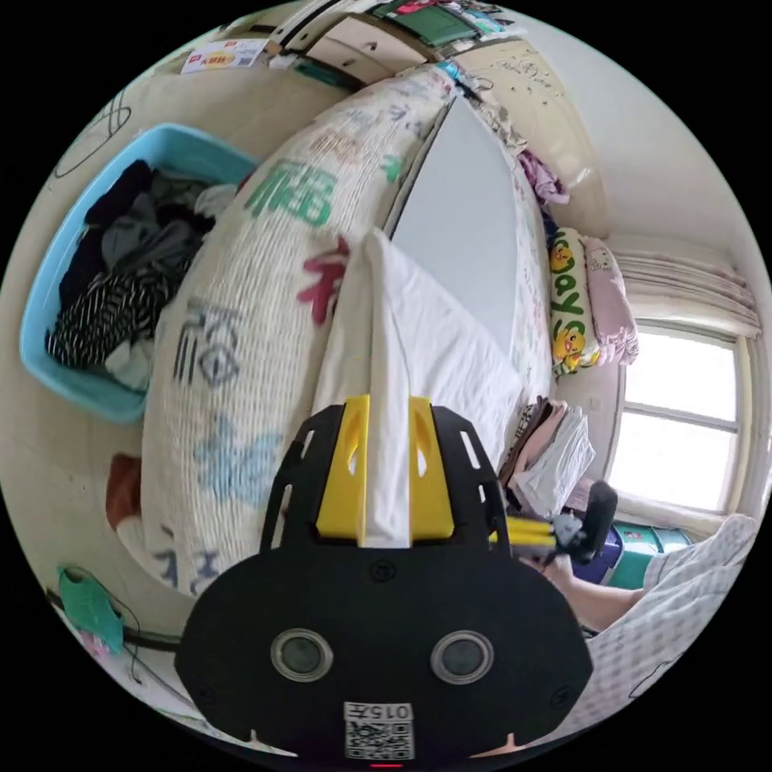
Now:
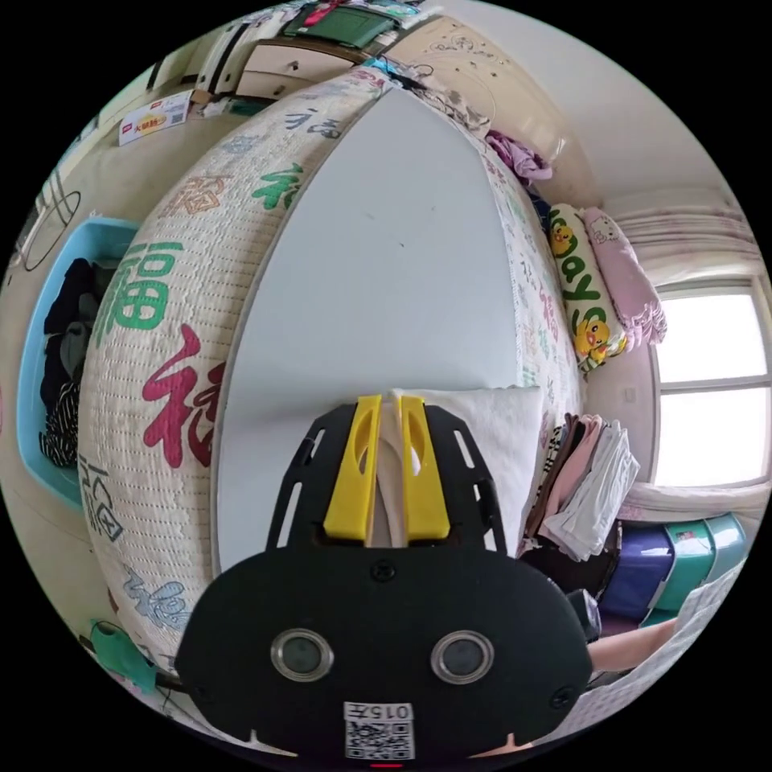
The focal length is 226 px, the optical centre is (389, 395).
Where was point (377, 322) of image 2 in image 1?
[445, 280]
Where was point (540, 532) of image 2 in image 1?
[509, 485]
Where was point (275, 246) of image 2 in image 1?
[400, 212]
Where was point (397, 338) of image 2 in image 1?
[453, 293]
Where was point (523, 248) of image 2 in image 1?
[527, 259]
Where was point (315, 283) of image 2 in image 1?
[419, 244]
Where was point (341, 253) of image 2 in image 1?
[431, 231]
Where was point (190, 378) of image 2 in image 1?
[342, 271]
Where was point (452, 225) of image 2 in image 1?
[486, 230]
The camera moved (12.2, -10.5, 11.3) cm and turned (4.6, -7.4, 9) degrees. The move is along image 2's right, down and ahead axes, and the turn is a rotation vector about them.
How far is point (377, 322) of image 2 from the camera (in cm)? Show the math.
Match in image 1: (445, 280)
Lens distortion: too large to triangulate
Estimated depth ≈ 23.5 cm
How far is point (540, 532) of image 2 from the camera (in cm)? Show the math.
Match in image 1: (509, 485)
Lens distortion: too large to triangulate
Estimated depth ≈ 51.2 cm
